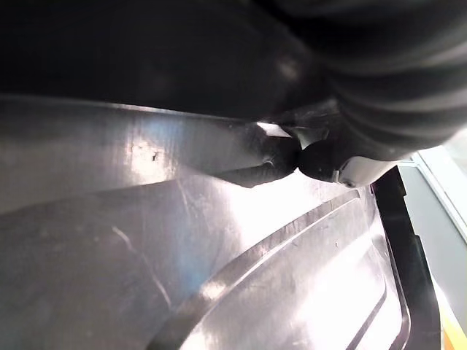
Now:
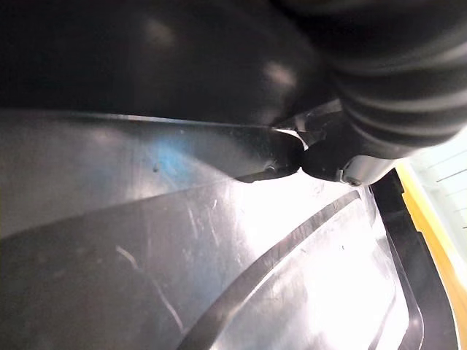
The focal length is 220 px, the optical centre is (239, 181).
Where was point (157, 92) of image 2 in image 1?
on the gripper
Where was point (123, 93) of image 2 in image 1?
on the gripper
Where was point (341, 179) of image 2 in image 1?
on the gripper
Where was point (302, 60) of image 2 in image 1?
on the gripper
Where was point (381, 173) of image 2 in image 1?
on the gripper
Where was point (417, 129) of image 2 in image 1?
on the gripper
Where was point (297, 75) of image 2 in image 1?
on the gripper
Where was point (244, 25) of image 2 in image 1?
on the gripper
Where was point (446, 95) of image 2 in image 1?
on the gripper
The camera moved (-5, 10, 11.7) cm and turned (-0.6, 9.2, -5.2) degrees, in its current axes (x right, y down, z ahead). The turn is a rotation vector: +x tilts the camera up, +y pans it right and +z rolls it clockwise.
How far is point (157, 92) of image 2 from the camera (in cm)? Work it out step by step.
In image 1: it moves with the camera, so can't triangulate
Depth by eye ≈ 6.4 cm
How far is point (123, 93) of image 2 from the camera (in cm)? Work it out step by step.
In image 1: it moves with the camera, so can't triangulate
Depth by eye ≈ 6.2 cm
